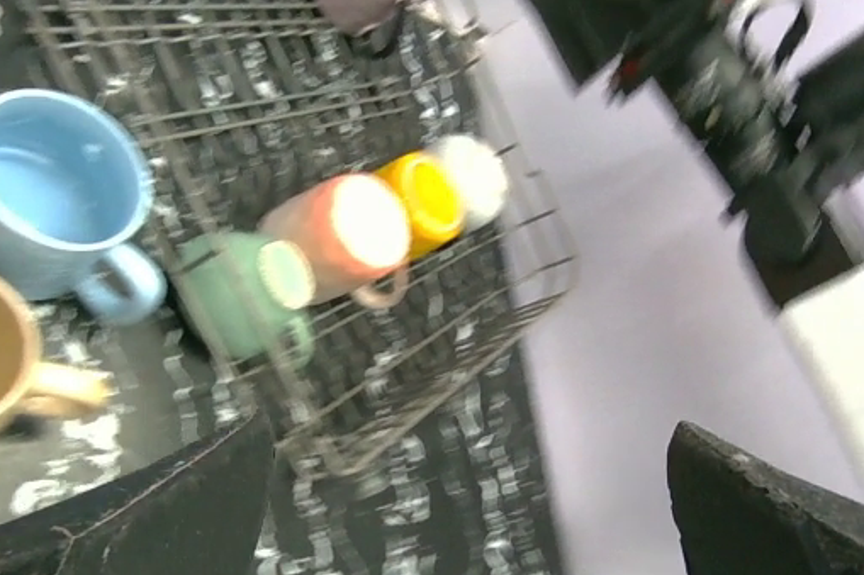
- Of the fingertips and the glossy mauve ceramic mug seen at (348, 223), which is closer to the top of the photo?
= the glossy mauve ceramic mug seen at (348, 223)
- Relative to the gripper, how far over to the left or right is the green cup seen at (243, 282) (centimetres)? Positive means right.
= -15.5
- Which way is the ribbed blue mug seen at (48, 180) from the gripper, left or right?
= left
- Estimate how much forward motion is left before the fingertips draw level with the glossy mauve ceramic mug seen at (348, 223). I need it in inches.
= 12.0
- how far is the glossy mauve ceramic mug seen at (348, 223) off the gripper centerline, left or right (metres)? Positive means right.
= -0.093
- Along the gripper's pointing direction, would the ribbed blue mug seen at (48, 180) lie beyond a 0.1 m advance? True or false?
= true
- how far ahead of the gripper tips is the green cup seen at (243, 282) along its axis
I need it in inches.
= 9.4
